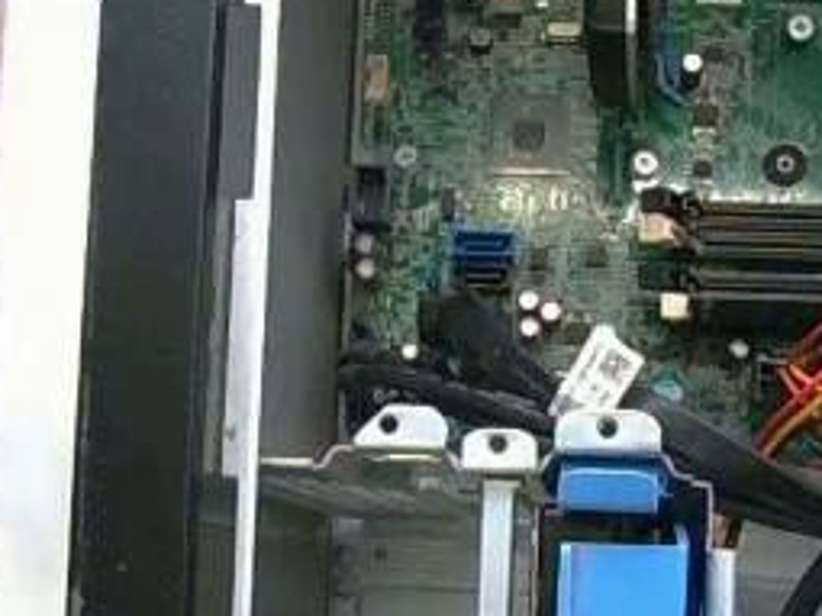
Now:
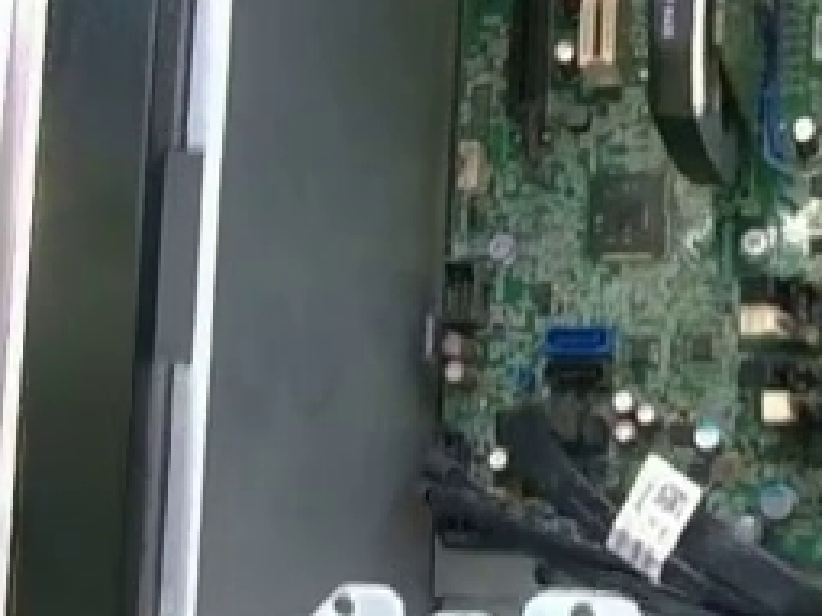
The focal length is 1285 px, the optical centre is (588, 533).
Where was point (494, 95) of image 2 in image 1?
[399, 13]
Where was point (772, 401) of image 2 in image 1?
[670, 300]
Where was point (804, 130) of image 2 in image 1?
[693, 64]
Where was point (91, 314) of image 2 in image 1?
[162, 146]
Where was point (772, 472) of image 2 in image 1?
[659, 368]
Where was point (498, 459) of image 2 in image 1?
[410, 350]
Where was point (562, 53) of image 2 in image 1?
out of view
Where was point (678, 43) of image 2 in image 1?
out of view
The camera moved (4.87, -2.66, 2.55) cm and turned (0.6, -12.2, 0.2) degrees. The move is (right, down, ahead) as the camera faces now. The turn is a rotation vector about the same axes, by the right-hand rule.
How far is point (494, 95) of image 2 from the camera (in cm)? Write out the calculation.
Same point in image 1: (399, 13)
Lens distortion: small
Corrected for the turn = (399, 13) rotated by (-0.6, 12.2, -0.2) degrees = (673, 33)
Shift in x = 673 − 494 = 179 px
Pixels from centre = 673 − 588 = 85 px
Depth = (focal length × move right − pixels from centre × move ahead) / shift = (1285 × 4.87 − 85 × 2.55) / 179 = (6257.95 − 216.75) / 179 = 6041.2 / 179 = 33.7 cm
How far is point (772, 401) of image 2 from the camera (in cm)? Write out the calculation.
Same point in image 1: (670, 300)
Lens distortion: small
Corrected for the turn = (670, 300) rotated by (-0.6, 12.2, -0.2) degrees = (952, 305)
Shift in x = 952 − 772 = 180 px
Pixels from centre = 952 − 588 = 364 px
Depth = (focal length × move right − pixels from centre × move ahead) / shift = (1285 × 4.87 − 364 × 2.55) / 180 = (6257.95 − 928.2) / 180 = 5329.75 / 180 = 29.6 cm
